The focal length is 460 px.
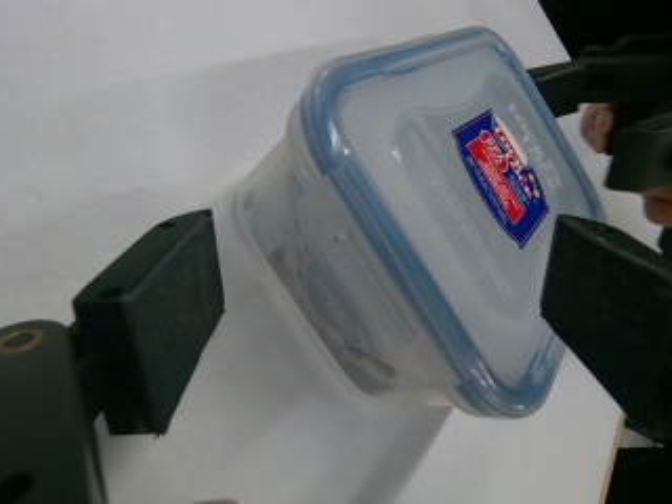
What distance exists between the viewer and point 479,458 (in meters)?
0.16

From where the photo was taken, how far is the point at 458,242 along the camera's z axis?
0.11m

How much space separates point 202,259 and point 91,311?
29mm

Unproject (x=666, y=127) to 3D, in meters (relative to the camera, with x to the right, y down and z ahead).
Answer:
(0.113, -0.043, 0.150)

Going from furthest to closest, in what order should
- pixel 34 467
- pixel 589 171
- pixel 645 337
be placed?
pixel 589 171 > pixel 645 337 > pixel 34 467

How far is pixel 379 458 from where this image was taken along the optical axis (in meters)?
0.13

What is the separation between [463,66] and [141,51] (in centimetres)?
9.6

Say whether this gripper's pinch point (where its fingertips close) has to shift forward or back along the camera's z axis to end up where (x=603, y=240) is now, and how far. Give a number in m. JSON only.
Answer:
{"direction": "back", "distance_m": 0.025}

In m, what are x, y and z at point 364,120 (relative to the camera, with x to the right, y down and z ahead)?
(0.006, -0.030, 0.103)

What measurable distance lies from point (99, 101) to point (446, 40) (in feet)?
0.33

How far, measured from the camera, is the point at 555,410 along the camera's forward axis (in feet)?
0.65

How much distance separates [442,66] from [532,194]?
0.05 metres

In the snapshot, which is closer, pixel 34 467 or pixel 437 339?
pixel 34 467

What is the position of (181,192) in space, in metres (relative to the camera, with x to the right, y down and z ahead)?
(-0.042, -0.016, 0.125)

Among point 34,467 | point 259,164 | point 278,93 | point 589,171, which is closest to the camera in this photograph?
point 34,467

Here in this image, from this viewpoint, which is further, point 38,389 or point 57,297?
point 57,297

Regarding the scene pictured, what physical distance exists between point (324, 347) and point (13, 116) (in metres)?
0.10

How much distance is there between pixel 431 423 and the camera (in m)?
0.15

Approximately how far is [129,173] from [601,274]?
0.364 ft

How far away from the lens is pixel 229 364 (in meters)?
0.12

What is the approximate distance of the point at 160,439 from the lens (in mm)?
100

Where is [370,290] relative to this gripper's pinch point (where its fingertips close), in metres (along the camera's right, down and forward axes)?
(-0.006, 0.007, -0.006)

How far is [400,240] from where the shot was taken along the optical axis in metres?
0.10

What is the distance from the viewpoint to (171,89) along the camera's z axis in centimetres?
13.4

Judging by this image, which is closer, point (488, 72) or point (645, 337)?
point (645, 337)

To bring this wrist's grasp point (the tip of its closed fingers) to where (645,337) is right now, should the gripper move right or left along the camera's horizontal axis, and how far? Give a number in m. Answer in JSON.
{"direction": "right", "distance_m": 0.039}

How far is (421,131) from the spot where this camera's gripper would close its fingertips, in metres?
0.03
